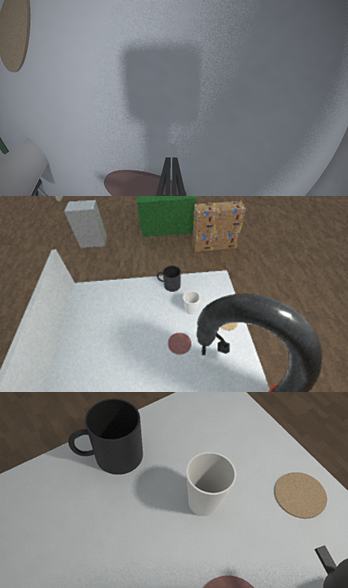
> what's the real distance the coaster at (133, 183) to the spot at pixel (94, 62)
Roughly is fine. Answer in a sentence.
My estimate is 0.12 m.
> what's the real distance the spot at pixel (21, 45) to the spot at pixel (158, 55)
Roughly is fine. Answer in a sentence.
My estimate is 0.13 m.
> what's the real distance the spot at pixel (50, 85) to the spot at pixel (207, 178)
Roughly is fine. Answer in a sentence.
My estimate is 0.17 m.
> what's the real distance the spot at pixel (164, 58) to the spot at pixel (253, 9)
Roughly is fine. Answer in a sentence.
My estimate is 0.06 m.
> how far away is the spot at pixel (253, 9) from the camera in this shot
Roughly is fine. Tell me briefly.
0.06 m or so.
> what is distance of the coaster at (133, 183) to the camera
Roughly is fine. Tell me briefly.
0.13 m, roughly.
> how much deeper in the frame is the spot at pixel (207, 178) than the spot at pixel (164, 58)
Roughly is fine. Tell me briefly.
Looks like 0.05 m.
